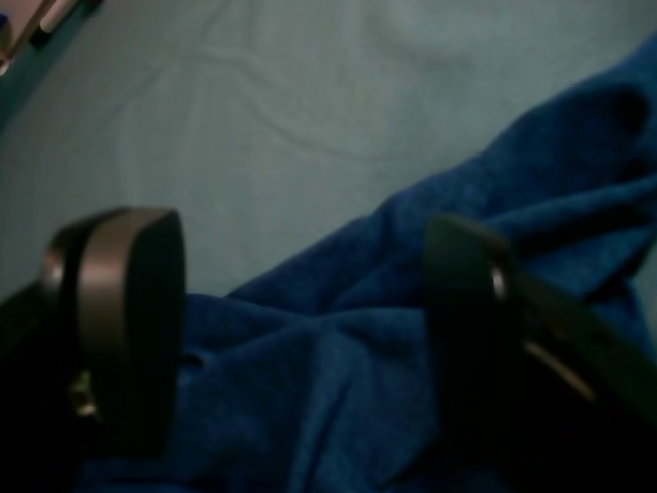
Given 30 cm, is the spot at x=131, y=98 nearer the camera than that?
No

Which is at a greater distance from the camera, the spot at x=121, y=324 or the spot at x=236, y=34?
the spot at x=236, y=34

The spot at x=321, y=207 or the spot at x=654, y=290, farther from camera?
Farther: the spot at x=321, y=207

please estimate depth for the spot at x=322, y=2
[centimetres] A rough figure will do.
That's 29 cm.

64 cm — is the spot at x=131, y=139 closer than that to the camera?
Yes

